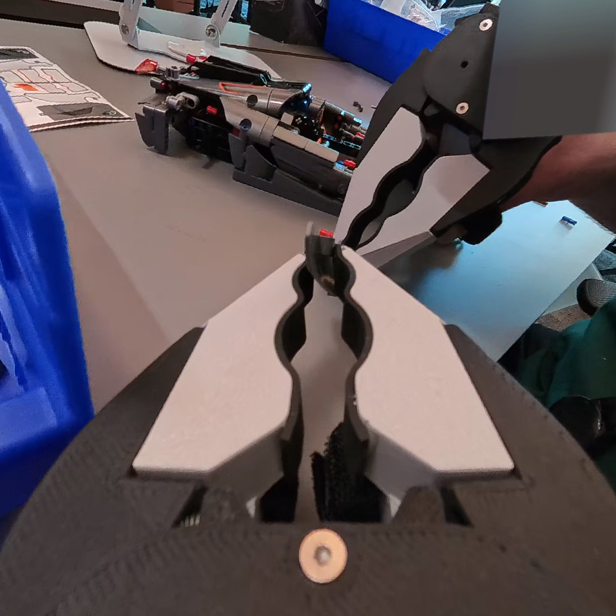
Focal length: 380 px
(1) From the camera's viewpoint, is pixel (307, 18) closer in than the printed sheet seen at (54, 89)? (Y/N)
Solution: N
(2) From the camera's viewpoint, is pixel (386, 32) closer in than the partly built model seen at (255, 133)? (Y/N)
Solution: N
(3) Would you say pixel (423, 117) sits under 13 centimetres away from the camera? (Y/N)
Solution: N
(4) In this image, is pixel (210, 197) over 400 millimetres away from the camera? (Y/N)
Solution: N
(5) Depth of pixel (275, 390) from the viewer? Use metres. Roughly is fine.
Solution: The depth is 0.08 metres.
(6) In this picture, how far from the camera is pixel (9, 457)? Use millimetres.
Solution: Maybe 85 millimetres.
